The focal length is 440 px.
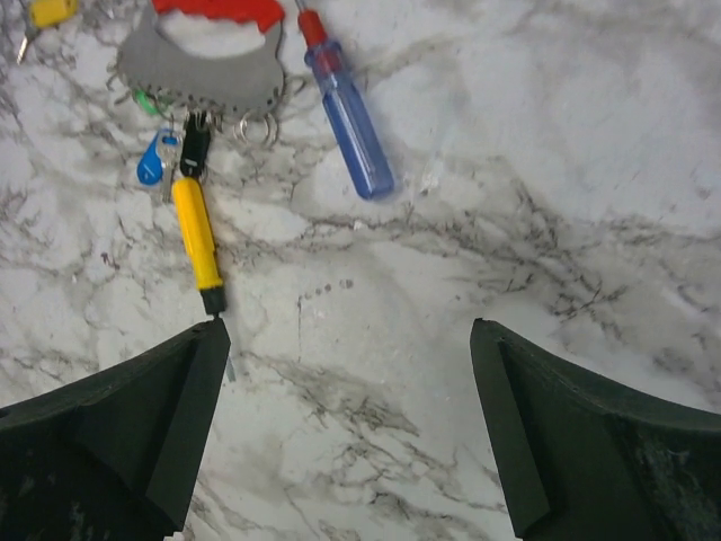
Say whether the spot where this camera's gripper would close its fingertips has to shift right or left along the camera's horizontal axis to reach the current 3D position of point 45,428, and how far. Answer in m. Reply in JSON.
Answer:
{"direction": "left", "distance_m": 0.042}

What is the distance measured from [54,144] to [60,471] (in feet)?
1.374

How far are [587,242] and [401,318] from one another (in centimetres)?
10.9

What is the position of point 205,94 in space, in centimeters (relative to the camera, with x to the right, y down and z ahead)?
(-11.4, -12.9, 31.4)

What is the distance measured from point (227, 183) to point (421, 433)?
0.213 m

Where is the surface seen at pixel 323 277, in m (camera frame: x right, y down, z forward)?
(-0.026, 0.003, 0.285)

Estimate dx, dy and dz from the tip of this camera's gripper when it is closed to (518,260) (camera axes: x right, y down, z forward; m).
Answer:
(0.089, -0.026, 0.087)

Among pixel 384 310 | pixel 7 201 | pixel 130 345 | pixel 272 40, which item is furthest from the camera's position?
pixel 7 201

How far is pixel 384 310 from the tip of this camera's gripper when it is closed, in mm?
121

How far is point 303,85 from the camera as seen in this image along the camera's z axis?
284mm

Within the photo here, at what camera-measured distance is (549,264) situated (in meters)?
0.230

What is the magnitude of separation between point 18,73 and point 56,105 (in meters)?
0.065

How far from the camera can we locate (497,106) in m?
0.237

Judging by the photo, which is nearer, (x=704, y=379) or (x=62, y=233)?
(x=704, y=379)

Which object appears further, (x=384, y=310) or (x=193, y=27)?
(x=193, y=27)

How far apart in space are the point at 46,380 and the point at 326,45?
39.4 cm

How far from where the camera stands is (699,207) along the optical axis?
0.203 meters

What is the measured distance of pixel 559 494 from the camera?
0.269ft

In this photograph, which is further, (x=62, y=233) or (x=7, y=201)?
(x=7, y=201)

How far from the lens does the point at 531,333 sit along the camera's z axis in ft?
0.771

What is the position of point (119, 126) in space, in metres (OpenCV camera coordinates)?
(-0.198, -0.119, 0.354)

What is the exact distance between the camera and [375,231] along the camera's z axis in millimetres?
269

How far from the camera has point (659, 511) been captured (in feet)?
0.189

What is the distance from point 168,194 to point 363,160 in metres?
0.172

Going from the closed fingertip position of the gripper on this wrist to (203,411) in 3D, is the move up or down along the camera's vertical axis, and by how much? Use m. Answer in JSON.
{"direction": "down", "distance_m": 0.021}

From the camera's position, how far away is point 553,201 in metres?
0.228

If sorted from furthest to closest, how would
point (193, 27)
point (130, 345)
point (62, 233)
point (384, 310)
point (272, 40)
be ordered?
point (62, 233), point (130, 345), point (193, 27), point (272, 40), point (384, 310)
